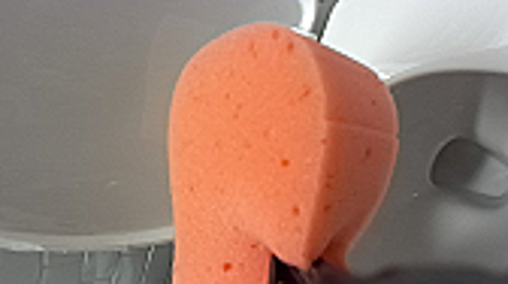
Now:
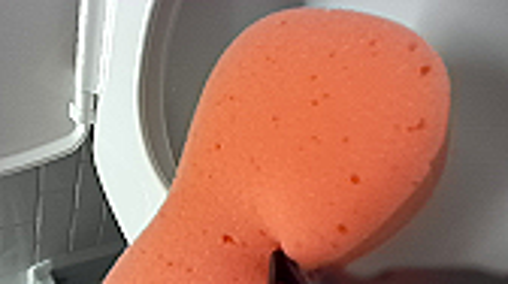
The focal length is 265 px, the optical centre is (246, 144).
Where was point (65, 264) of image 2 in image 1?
out of view
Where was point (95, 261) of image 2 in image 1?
out of view
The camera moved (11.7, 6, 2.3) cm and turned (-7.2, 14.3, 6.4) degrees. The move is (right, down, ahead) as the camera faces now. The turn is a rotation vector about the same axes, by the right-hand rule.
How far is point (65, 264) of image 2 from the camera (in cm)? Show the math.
Match in image 1: out of view, so can't triangulate
Estimated depth ≈ 75.1 cm
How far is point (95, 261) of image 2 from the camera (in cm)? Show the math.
Match in image 1: out of view, so can't triangulate
Estimated depth ≈ 81.5 cm
